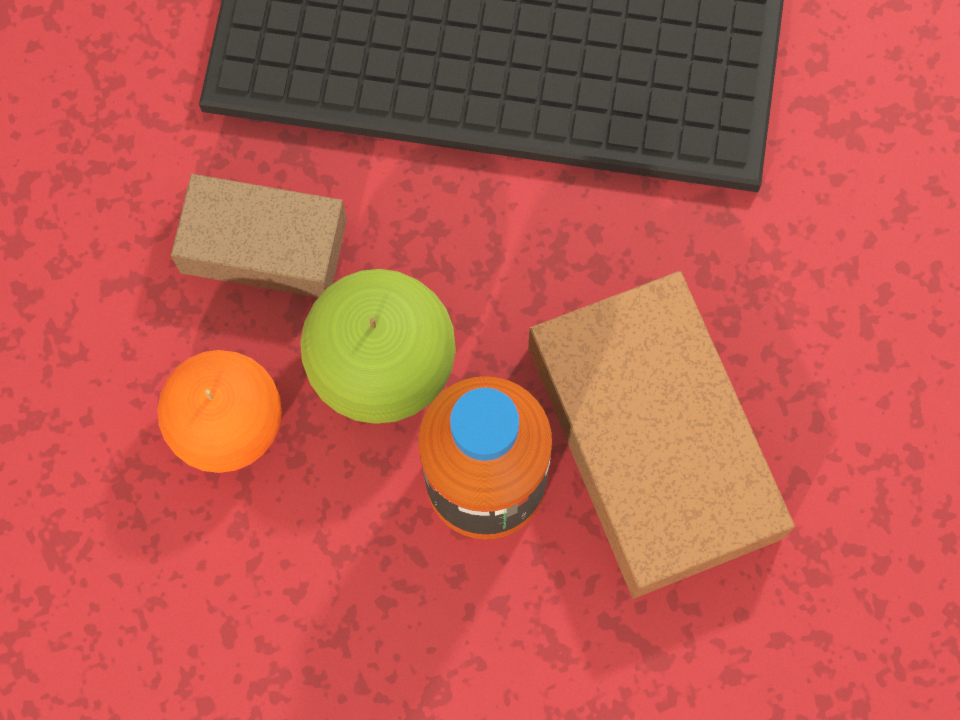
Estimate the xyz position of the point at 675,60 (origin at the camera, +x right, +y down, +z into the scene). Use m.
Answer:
(0.104, -0.159, 0.914)

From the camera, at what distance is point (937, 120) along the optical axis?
92.2 cm

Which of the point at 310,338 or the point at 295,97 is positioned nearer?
the point at 310,338

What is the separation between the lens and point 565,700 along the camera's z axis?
2.763ft

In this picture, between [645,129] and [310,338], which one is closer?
[310,338]

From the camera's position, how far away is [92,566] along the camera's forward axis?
0.86 meters

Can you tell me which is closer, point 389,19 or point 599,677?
point 599,677

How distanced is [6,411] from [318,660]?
207 millimetres

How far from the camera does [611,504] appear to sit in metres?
0.83

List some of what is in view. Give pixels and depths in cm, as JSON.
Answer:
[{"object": "box", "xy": [658, 434], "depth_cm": 83.8}]

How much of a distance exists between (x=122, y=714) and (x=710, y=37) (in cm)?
46.3

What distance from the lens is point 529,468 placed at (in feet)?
2.54

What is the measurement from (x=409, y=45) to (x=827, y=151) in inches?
9.08

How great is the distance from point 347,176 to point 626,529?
0.25 metres

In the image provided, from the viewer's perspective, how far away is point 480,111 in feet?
2.98

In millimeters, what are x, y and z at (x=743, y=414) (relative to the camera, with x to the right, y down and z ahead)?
(129, 27, 840)

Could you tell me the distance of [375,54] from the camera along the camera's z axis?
3.007ft

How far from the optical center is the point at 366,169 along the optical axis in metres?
0.92
